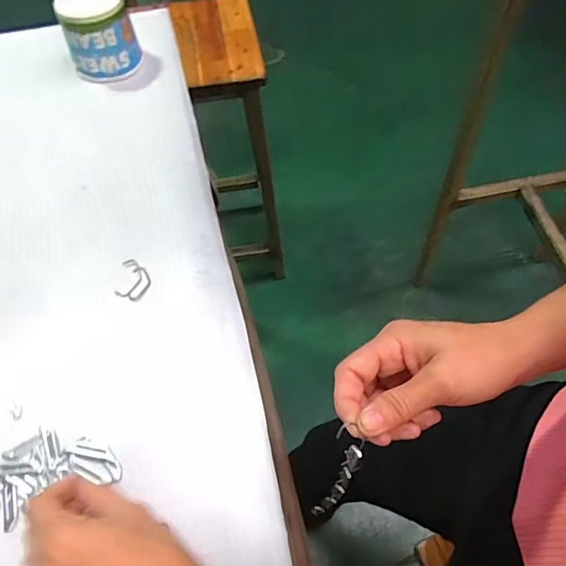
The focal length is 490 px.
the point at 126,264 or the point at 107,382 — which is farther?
the point at 126,264

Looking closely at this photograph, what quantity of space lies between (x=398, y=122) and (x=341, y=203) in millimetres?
407

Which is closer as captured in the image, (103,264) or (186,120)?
(103,264)

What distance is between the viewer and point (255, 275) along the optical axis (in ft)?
4.60

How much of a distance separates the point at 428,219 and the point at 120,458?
4.530ft

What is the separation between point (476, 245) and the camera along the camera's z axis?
1405 mm

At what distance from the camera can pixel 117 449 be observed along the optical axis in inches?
14.84

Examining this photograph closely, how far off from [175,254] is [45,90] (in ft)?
1.02

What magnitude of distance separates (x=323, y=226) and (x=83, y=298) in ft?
3.64

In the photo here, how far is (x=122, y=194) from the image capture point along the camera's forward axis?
0.55 meters

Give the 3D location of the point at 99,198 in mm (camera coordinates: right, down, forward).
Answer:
(-195, -84, 542)

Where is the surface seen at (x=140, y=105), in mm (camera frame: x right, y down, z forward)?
(-174, -211, 638)

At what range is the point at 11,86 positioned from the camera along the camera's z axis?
64.0cm

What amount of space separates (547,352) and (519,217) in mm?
1293

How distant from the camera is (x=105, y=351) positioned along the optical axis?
433mm

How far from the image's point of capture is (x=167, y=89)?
646 millimetres

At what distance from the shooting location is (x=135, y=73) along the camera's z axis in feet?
2.17

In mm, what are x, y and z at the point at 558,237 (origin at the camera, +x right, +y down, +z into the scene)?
(594, -88, 1055)

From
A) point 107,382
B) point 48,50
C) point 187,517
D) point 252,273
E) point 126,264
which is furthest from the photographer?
point 252,273

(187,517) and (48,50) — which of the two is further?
(48,50)

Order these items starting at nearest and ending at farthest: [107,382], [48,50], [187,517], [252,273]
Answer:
[187,517], [107,382], [48,50], [252,273]

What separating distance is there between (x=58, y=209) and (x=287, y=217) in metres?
0.97

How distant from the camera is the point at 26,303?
1.529 ft
